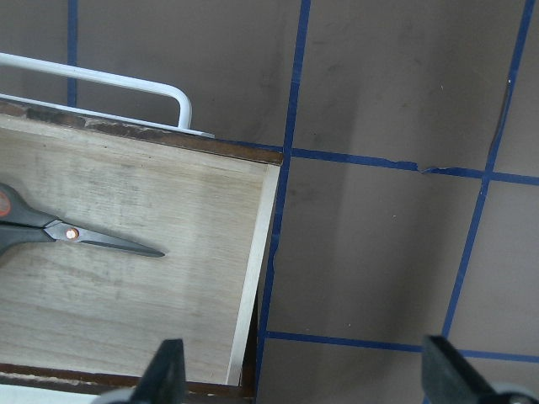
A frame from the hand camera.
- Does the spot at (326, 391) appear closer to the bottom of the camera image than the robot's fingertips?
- Yes.
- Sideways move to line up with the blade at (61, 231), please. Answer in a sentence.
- In the left-right direction, the blade at (61, 231) is displaced from the claw by 19.4 cm to the left.
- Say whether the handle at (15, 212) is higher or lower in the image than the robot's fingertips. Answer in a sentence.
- In the image, the handle at (15, 212) appears higher than the robot's fingertips.
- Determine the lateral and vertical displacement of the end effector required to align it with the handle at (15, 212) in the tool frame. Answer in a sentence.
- It's 22.9 cm to the left and 3.4 cm up in the gripper's frame.
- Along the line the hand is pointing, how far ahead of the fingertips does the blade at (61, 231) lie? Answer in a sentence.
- Along where the gripper points, the separation between its tips and the blade at (61, 231) is 17.8 cm.
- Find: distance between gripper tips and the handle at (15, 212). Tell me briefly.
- The handle at (15, 212) lies roughly 28.9 cm from the fingertips.
